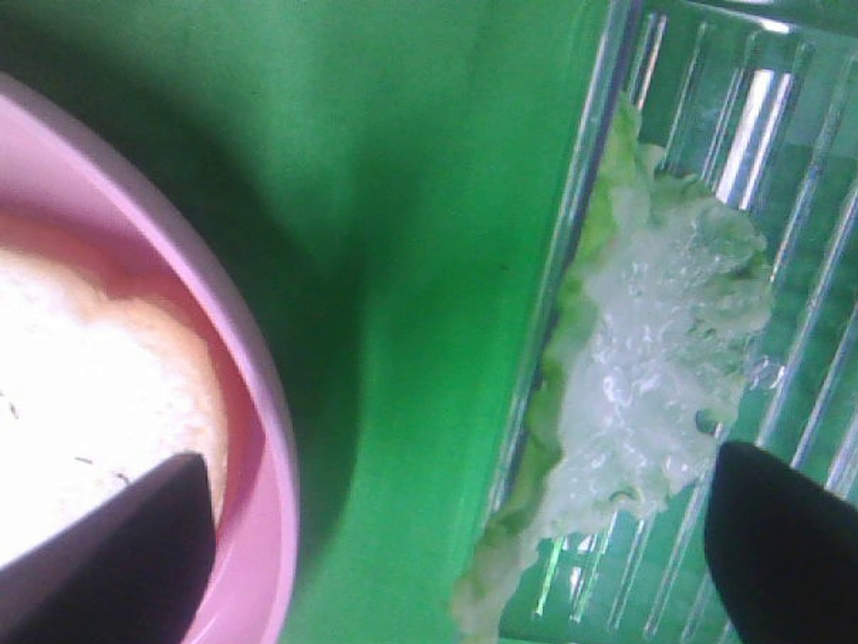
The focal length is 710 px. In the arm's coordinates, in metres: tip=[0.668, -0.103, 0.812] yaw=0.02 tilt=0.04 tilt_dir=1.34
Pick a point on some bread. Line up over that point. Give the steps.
Bread: pixel (108, 380)
Where the gripper would land: (448, 364)
Gap right in the picture ≈ -0.072 m
Gap up in the picture ≈ 0.006 m, after correcting for the viewing angle (in raw pixels, the point is below the landing spot)
Picture right, in the arm's axes = (cos(yaw), sin(yaw)) = (cos(0.02), sin(0.02)) = (1.000, 0.020)
Picture up, in the arm's axes = (-sin(yaw), cos(yaw)) = (-0.020, 1.000)
Move = gap right * picture right + gap up * picture up = -0.072 * (1.000, 0.020) + 0.006 * (-0.020, 1.000) = (-0.072, 0.005) m
Target = tip + move = (0.668, -0.103) + (-0.072, 0.005) = (0.596, -0.098) m
Distance to move = sqrt((-0.072)^2 + 0.005^2) = 0.072 m
Lined up before moving (within 0.02 m)? 0.072 >= 0.02, so no
